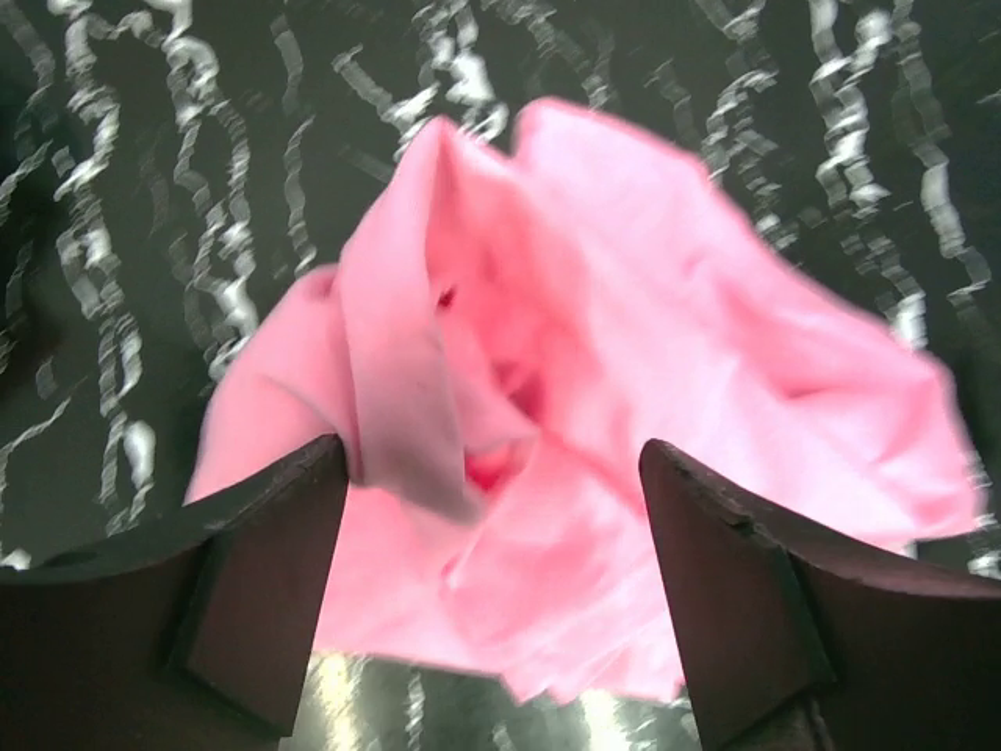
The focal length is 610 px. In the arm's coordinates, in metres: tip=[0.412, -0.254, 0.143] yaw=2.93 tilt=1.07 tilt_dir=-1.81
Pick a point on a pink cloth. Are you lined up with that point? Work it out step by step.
Pink cloth: pixel (543, 309)
Spot straight below the gripper: (482, 482)
Gap right in the picture ~ 0.020 m
Gap up in the picture ~ 0.061 m
Picture right, in the arm's axes = (cos(yaw), sin(yaw)) = (cos(2.93), sin(2.93)) = (-0.978, 0.210)
Picture up, in the arm's axes = (-sin(yaw), cos(yaw)) = (-0.210, -0.978)
Move = gap right * picture right + gap up * picture up = 0.020 * (-0.978, 0.210) + 0.061 * (-0.210, -0.978) = (-0.032, -0.055) m
New position = tip + move = (0.412, -0.254) + (-0.032, -0.055) = (0.380, -0.309) m
Distance to move = sqrt((-0.032)**2 + (-0.055)**2) = 0.064 m
Lined up (within 0.02 m)? 0.064 >= 0.02, so no
